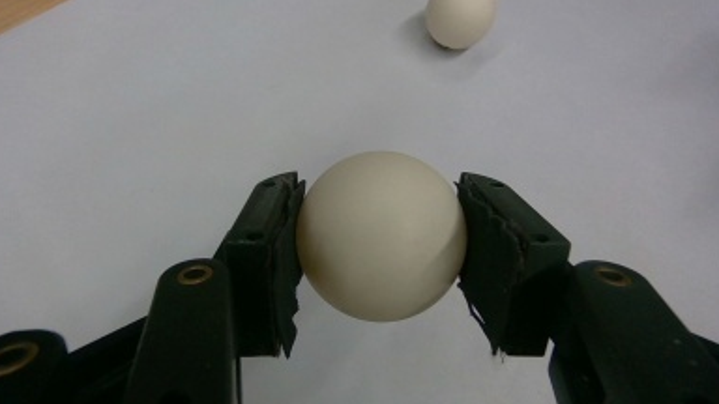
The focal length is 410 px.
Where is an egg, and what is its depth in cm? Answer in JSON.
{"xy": [381, 219], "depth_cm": 8.0}
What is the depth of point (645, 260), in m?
0.20
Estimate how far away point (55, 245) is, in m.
0.20
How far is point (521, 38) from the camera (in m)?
0.26
